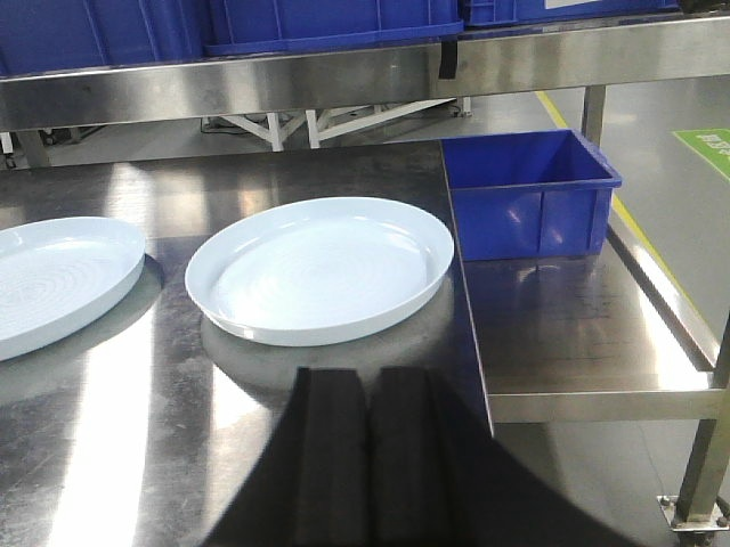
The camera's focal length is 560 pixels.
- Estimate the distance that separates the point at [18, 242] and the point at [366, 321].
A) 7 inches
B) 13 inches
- B
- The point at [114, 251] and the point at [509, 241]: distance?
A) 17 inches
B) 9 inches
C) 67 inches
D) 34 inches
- D
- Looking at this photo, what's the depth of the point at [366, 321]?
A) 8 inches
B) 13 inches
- B
